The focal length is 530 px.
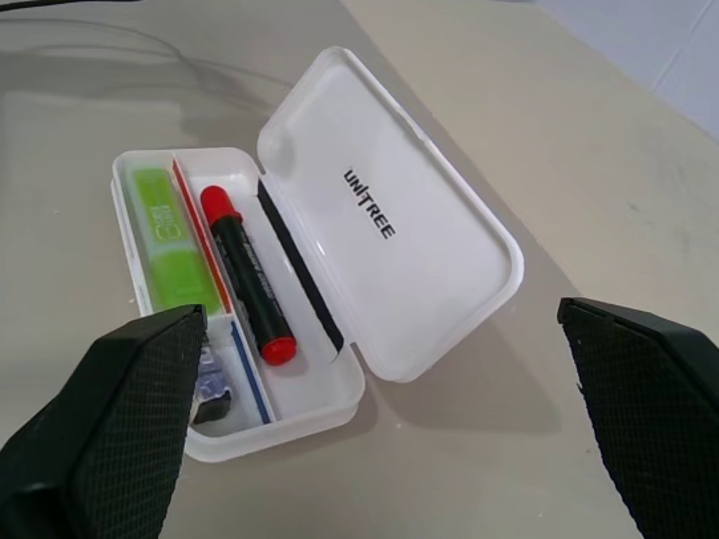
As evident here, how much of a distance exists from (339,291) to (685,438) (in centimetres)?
22.0

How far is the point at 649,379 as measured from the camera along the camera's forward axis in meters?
0.075

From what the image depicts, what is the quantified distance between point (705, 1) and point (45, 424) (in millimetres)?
809

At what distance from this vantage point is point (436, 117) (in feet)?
1.641

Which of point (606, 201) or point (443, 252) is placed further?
point (606, 201)

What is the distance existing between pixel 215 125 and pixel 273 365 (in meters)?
0.215

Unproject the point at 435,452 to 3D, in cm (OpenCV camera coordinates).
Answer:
(3.5, 8.5, 24.2)

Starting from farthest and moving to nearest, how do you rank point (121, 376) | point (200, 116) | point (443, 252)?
point (200, 116), point (443, 252), point (121, 376)

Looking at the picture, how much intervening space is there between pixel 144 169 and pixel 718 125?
0.665 metres

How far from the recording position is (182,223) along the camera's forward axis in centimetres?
28.7

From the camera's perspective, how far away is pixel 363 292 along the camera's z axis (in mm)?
268

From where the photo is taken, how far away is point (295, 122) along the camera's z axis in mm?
328

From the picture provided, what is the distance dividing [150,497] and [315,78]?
28.9 centimetres

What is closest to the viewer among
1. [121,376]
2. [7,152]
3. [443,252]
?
[121,376]

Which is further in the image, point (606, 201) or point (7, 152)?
point (606, 201)

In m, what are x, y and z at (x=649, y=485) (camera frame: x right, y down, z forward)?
(0.041, 0.031, 0.074)

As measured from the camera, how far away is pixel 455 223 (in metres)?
0.232

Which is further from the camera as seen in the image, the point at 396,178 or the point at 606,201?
the point at 606,201

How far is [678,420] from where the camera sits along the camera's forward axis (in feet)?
0.226

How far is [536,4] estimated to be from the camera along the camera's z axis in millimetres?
836

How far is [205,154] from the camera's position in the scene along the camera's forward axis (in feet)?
1.112

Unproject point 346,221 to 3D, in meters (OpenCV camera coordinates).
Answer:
(-0.007, -0.026, 0.286)

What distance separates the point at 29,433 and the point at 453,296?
0.608 ft
